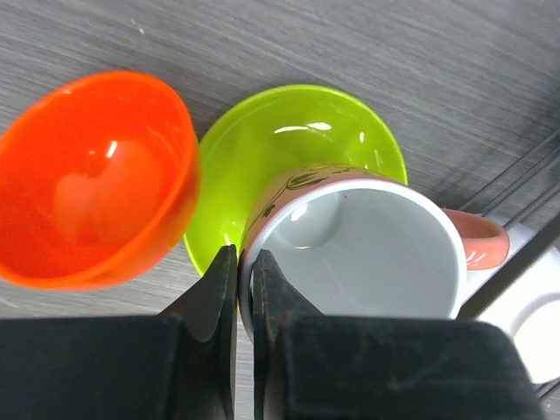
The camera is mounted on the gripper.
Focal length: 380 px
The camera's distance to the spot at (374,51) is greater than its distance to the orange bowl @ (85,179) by 55 mm.
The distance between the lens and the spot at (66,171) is 191 mm.
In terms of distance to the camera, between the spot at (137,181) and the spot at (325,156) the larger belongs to the spot at (325,156).
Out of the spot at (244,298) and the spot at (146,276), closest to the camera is the spot at (244,298).
